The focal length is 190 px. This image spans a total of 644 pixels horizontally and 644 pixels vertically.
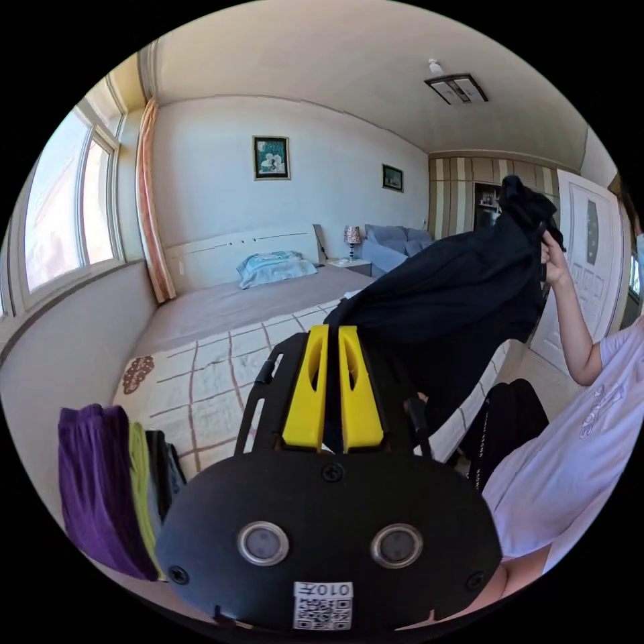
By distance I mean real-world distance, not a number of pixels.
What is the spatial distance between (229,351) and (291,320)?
0.368m

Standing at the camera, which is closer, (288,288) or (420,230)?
(288,288)

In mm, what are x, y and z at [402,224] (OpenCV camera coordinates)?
(1422, -1916, 2999)

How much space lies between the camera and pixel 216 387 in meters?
0.582

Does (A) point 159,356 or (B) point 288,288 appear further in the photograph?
(B) point 288,288

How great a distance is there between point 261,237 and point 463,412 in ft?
7.447

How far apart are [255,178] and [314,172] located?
76.3 cm

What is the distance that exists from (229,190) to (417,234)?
310.1 cm

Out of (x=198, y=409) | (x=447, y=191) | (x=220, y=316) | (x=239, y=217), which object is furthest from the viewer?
(x=447, y=191)

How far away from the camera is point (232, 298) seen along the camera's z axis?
1384 mm

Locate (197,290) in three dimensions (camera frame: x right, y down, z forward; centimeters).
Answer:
(-133.1, -39.8, 167.9)

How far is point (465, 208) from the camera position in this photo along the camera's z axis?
2.610 metres

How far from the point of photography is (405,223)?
9.950 ft

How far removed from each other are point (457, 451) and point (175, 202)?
2.983 metres

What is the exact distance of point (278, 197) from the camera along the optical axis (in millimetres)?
1857

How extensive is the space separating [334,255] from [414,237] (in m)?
1.621

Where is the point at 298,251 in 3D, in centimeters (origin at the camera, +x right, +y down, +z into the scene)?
(-33.0, -94.2, 217.9)

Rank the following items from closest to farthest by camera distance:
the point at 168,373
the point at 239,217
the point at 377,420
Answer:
the point at 377,420 → the point at 168,373 → the point at 239,217

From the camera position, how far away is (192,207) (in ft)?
4.696

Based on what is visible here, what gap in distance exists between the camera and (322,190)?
2.061 meters

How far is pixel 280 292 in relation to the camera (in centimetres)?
141.9

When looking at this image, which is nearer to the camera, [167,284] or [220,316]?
[220,316]

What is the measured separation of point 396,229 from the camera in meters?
2.699
